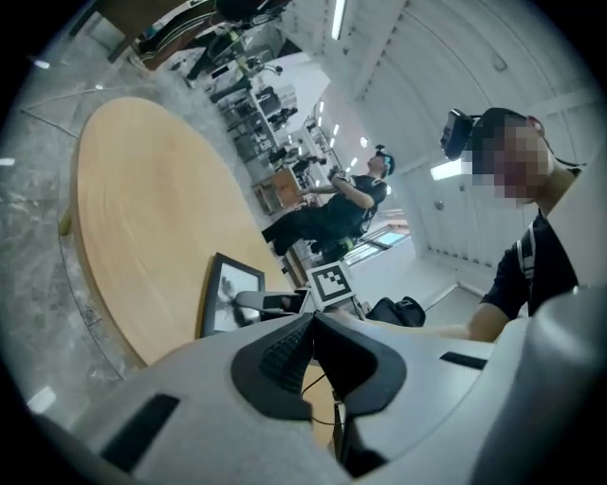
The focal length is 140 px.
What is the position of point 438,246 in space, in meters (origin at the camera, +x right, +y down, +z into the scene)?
(2.801, 0.082, 2.441)

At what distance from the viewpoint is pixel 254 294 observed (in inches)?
8.97

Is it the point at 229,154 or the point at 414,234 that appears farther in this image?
the point at 414,234

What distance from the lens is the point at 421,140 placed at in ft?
5.556

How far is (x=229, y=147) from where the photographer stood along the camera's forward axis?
2.051m

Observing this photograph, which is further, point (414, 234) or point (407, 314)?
point (414, 234)

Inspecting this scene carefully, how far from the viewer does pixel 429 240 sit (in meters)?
2.689

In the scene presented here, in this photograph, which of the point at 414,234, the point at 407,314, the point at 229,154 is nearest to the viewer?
the point at 407,314

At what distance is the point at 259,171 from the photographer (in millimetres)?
2625

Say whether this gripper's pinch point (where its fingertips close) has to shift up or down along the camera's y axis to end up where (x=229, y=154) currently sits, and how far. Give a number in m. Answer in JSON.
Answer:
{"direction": "up", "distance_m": 1.481}

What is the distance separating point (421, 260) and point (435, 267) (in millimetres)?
435

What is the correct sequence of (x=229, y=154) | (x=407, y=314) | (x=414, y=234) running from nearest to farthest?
(x=407, y=314) < (x=229, y=154) < (x=414, y=234)

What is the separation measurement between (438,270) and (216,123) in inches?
189.23

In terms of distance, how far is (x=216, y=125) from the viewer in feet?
5.716

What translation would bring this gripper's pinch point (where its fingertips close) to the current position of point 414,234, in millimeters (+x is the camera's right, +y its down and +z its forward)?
(2389, -244, 2663)

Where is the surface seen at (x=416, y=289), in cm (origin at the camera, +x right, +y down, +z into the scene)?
(197.3, 84.4, 216.3)

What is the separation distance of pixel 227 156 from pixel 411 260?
4109mm

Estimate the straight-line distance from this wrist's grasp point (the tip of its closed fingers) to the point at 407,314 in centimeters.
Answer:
106.6

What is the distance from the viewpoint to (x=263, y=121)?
2.167 meters

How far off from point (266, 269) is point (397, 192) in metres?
3.245

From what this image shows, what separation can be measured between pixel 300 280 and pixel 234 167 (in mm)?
2121

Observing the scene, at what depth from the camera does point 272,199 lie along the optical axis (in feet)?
8.284

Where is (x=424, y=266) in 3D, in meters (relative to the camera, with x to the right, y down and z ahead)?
(2.436, 0.498, 2.493)

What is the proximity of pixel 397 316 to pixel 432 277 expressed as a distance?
7.071 ft

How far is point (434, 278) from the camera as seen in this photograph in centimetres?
210.2
